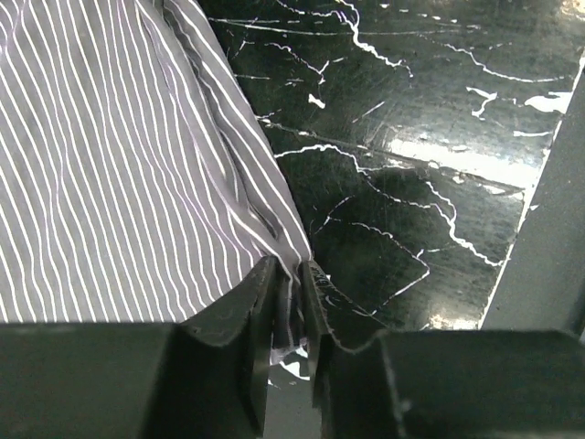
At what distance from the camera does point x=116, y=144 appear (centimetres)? 17.3 centimeters.
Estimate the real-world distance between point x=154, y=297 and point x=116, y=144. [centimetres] 7.8 centimeters.
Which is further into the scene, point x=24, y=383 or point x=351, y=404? Point x=351, y=404.
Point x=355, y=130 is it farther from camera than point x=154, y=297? No.
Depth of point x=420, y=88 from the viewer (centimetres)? 13.9 centimeters.
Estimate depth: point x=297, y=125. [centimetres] 15.4 centimeters.
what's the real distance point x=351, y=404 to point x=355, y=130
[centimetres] 11.4 centimeters.
